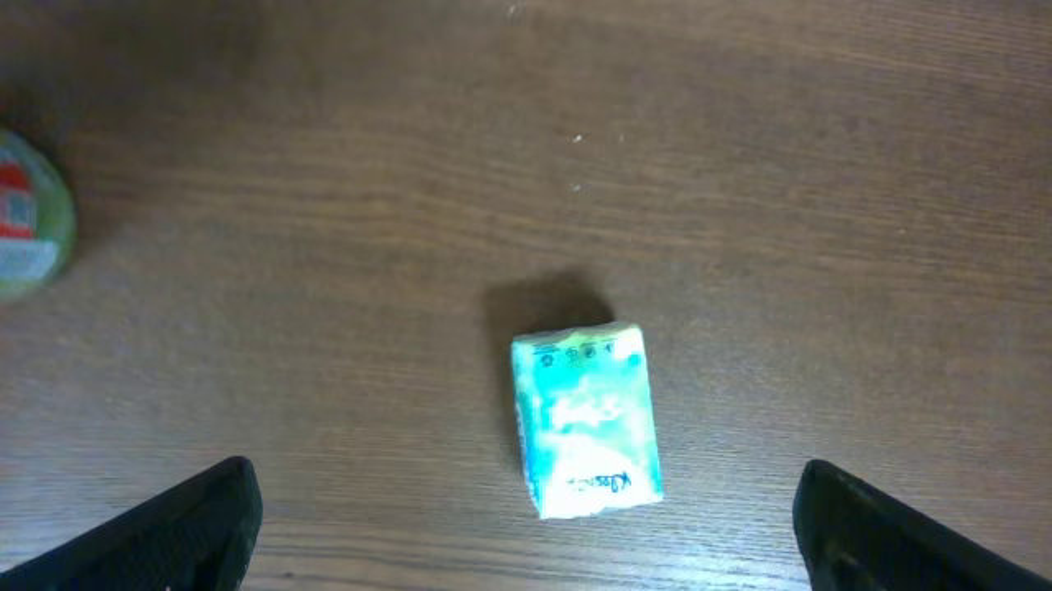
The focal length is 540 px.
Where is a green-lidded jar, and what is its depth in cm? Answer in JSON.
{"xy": [38, 215], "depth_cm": 18.8}
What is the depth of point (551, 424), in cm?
20.9
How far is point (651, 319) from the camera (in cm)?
24.4
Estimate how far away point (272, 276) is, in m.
0.225
